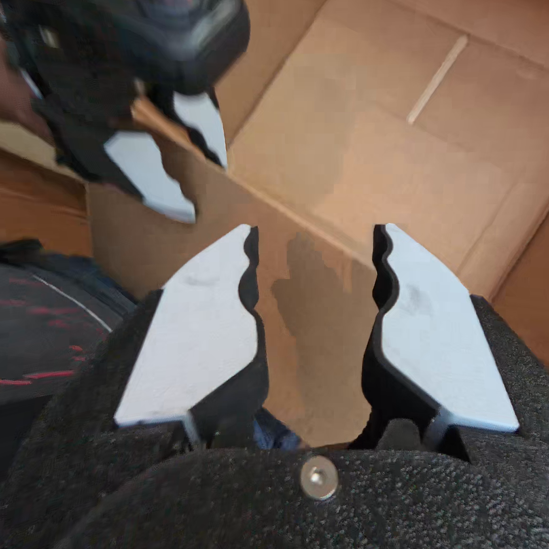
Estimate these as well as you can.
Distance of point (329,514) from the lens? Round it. 0.05 meters
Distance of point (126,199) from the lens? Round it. 0.31 meters
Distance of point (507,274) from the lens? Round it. 0.35 meters
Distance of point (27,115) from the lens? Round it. 0.19 meters
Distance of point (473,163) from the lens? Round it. 0.37 meters
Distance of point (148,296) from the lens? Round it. 0.09 meters
